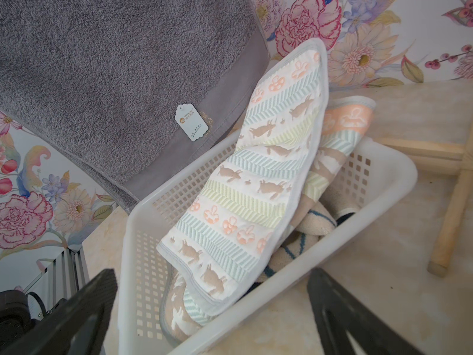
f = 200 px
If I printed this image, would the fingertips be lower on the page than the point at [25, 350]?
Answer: no
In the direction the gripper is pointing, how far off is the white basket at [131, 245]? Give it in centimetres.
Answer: 17.1
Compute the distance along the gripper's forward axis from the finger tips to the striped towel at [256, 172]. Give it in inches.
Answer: 7.8
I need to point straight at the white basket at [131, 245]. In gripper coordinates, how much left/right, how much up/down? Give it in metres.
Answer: left by 0.131 / down by 0.155
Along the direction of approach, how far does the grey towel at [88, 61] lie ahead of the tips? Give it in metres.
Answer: 0.271
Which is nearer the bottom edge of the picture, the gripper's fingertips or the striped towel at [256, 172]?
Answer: the gripper's fingertips
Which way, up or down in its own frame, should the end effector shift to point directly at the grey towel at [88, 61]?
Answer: up
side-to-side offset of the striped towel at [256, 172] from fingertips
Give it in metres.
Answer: right by 0.064
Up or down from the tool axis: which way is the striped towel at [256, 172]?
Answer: down
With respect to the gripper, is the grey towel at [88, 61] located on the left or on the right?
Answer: left
